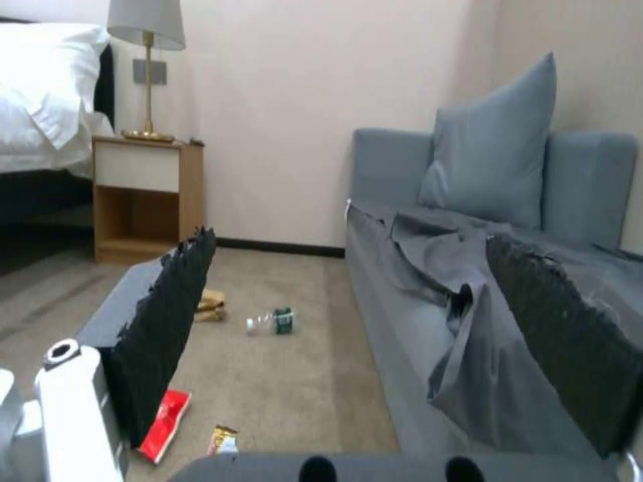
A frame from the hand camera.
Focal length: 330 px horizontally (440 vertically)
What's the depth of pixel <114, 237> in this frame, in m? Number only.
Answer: 1.58
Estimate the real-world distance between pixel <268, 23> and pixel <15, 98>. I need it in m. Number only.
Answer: 1.12
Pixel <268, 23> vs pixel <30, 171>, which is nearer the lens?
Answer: pixel <30, 171>
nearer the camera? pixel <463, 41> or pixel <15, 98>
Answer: pixel <15, 98>
